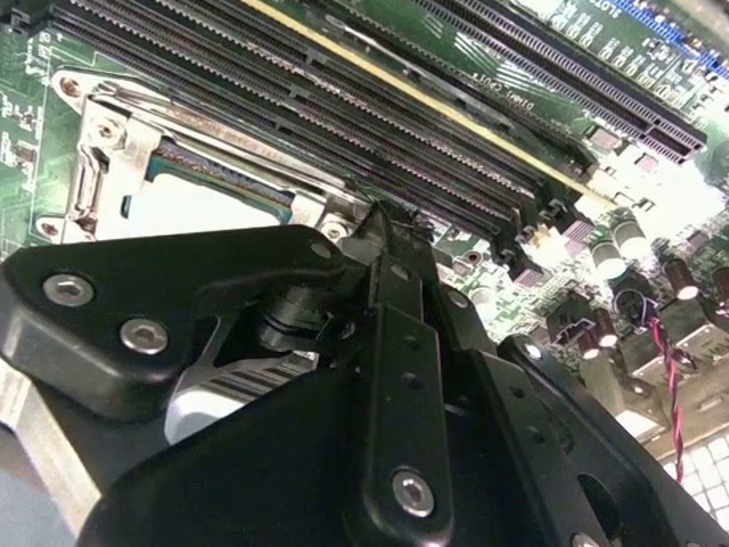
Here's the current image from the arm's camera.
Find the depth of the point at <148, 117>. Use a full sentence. Measured from the camera, the point at <148, 117> is 142 mm away.
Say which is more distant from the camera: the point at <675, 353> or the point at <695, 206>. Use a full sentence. Of the point at <675, 353> and the point at <695, 206>, the more distant from the viewpoint is the point at <675, 353>.
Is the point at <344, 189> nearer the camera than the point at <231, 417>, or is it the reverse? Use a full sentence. In the comparison between the point at <344, 189> and the point at <231, 417>, the closer to the camera is the point at <231, 417>.
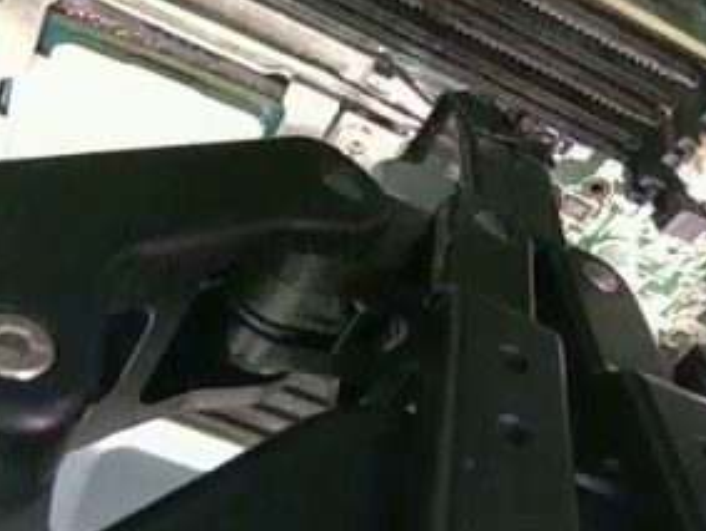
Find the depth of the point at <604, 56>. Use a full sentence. Measured from the camera, the point at <604, 56> is 160 mm away.
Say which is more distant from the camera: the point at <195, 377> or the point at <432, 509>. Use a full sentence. Of the point at <195, 377> and the point at <432, 509>, the more distant from the viewpoint is the point at <195, 377>.
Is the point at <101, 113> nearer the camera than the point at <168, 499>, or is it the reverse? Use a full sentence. In the comparison between the point at <101, 113> and the point at <168, 499>, the closer to the camera is the point at <168, 499>.
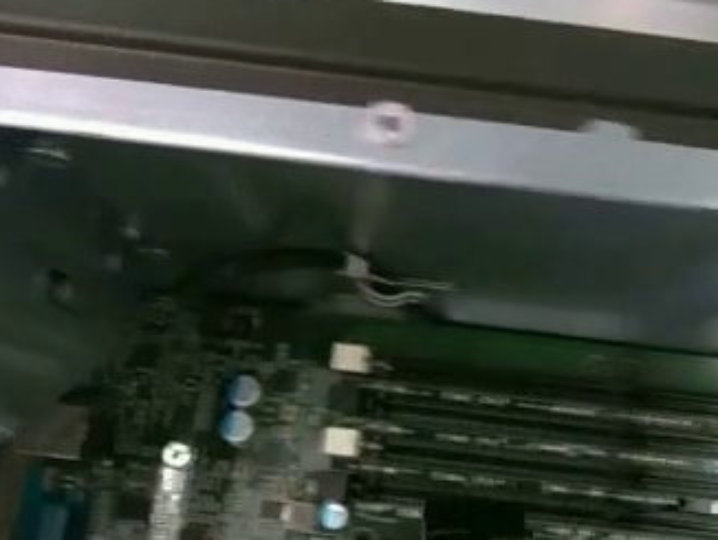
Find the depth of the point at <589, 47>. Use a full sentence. Measured from the camera, the point at <589, 47> is 91 mm away.
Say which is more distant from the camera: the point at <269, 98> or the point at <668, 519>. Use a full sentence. Of the point at <269, 98> and the point at <668, 519>, the more distant from the viewpoint is the point at <668, 519>.
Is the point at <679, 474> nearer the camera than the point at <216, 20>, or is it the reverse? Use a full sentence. In the comparison between the point at <679, 474> and the point at <216, 20>, the closer to the camera is the point at <216, 20>.
